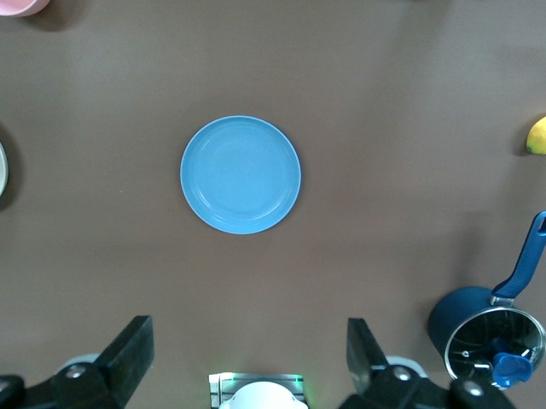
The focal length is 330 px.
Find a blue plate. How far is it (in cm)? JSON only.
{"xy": [240, 168], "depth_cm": 56.4}
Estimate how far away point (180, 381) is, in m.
0.683
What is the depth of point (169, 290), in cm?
62.8
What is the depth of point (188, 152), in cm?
54.7
